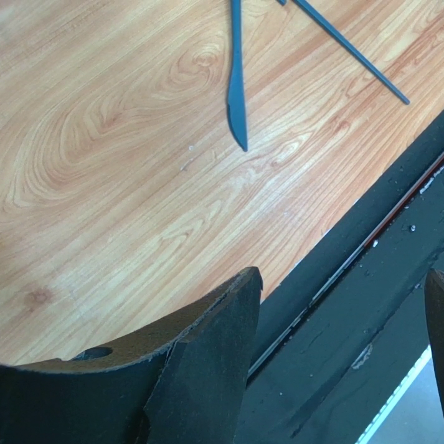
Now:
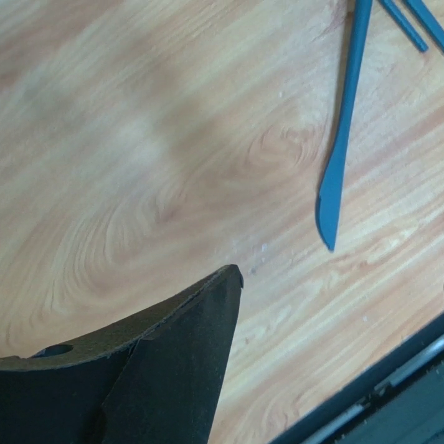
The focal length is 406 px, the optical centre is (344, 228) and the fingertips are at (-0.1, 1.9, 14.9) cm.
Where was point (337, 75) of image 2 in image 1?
[226, 19]
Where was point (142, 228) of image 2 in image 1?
[91, 131]
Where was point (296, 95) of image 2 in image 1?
[199, 32]
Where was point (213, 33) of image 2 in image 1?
out of view
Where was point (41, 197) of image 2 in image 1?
[7, 103]
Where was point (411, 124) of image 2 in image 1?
[287, 54]
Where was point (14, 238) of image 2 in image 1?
out of view
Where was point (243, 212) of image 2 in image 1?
[170, 119]
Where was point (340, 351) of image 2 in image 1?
[271, 244]
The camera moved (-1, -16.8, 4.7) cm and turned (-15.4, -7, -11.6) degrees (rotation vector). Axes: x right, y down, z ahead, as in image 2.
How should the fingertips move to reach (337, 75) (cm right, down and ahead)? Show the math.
Same point in image 1: (226, 19)
Lens distortion: small
Corrected for the turn = (226, 19) rotated by (15.4, 7, 11.6) degrees = (324, -157)
Shift in y = -157 - 75 = -232 px
Pixels from centre = -157 - 228 = -385 px
Depth = (focal length × move down - pixels from centre × move ahead) / shift = (406 × (-16.8) - (-385) × 4.7) / (-232) = (-6820.8 - (-1809.5)) / (-232) = -5011.3 / (-232) = 21.6 cm
Right of the camera = (x - centre x) × depth / focal length = (337 - 344) × 21.6 / 406 = -0.4 cm
Down from the camera = (y - centre y) × depth / focal length = (75 - 228) × 21.6 / 406 = -8.1 cm
Offset = (right, down, depth) - fingertips = (-0.4, -8.1, 21.6) - (-0.1, 1.9, 14.9) = (-0.3, -10.0, 6.7) cm
Would closing now pinch that exact spot? no
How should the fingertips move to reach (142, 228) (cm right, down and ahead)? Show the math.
Same point in image 1: (91, 131)
Lens distortion: small
Corrected for the turn = (91, 131) rotated by (15.4, 7, 11.6) degrees = (166, -33)
Shift in y = -33 - 228 = -261 px
Pixels from centre = -33 - 228 = -261 px
Depth = (focal length × move down - pixels from centre × move ahead) / shift = (406 × (-16.8) - (-261) × 4.7) / (-261) = (-6820.8 - (-1226.7)) / (-261) = -5594.1 / (-261) = 21.4 cm
Right of the camera = (x - centre x) × depth / focal length = (142 - 344) × 21.4 / 406 = -10.6 cm
Down from the camera = (y - centre y) × depth / focal length = (228 - 228) × 21.4 / 406 = 0.0 cm
Offset = (right, down, depth) - fingertips = (-10.6, 0.0, 21.4) - (-0.1, 1.9, 14.9) = (-10.5, -1.9, 6.5) cm
Would closing now pinch that exact spot? no
